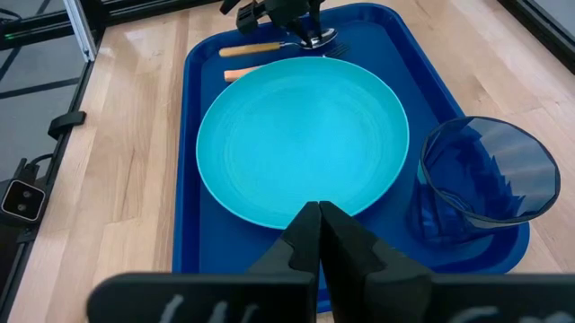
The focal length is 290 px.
Q: Guess how far point x=255, y=22 is from the lens.
A: 41.7 centimeters
Q: Which one is closer to the lens, point x=224, y=277 or point x=535, y=229, in this image?
A: point x=224, y=277
Q: Which one is closer to the lens, point x=191, y=195 or point x=478, y=213, in this image?
A: point x=478, y=213
Q: How distant is point x=535, y=229 from point x=256, y=136?
A: 31.5 centimeters
